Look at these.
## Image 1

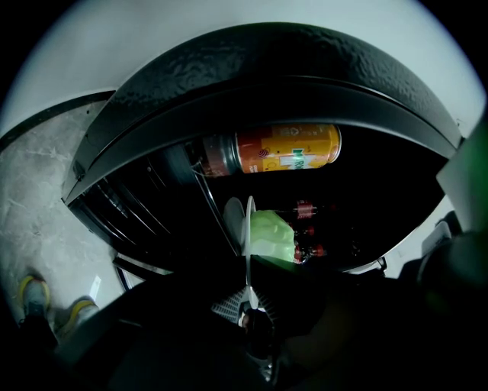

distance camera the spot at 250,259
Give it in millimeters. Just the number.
92
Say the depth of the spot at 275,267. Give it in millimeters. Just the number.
67
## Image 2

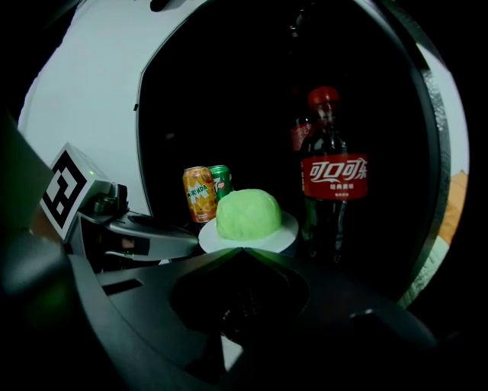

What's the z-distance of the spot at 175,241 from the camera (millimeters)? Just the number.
132
